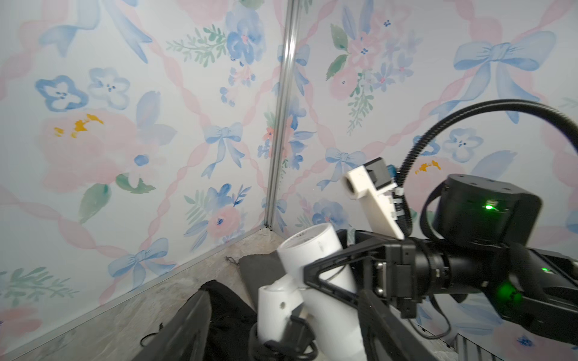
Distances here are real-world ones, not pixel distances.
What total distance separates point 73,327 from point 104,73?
1.714 ft

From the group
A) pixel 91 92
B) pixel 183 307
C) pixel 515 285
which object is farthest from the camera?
pixel 91 92

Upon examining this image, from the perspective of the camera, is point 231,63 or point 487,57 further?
point 231,63

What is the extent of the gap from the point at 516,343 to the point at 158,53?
41.95 inches

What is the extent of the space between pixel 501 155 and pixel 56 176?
0.925 meters

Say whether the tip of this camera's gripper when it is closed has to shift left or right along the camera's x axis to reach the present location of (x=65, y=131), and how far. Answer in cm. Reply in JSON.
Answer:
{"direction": "left", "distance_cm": 41.6}

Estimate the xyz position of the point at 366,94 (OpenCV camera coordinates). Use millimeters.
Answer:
(246, -251, 605)

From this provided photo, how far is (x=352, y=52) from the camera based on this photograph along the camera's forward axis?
61.1cm

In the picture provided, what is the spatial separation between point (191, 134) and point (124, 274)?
389 mm

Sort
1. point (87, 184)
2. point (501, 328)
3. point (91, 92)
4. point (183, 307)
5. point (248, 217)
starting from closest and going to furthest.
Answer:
point (183, 307) < point (91, 92) < point (87, 184) < point (501, 328) < point (248, 217)

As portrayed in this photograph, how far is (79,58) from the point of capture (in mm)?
371

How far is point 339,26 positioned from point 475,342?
92.7 centimetres

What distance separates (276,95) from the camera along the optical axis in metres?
0.774

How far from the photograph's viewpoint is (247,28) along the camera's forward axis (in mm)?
604

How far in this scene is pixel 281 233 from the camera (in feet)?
3.095

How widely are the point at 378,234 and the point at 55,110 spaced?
56.5 cm

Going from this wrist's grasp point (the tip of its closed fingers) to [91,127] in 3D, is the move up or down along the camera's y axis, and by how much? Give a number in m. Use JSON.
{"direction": "up", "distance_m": 0.159}

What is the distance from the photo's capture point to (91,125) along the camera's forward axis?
0.409 metres

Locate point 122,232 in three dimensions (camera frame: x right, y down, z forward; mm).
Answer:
(-405, 113, 504)

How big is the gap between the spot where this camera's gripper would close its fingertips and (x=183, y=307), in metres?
0.043

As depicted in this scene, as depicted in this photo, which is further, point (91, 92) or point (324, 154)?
point (324, 154)

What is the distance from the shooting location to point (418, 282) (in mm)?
197

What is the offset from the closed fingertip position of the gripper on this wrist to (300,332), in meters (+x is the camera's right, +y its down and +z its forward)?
(0.015, 0.081, 0.095)

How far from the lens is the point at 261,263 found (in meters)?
0.663

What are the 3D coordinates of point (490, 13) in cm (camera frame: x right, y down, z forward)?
(43.2, -33.6, 42.5)

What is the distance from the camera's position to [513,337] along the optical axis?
0.493m

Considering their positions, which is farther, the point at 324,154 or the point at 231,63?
the point at 324,154
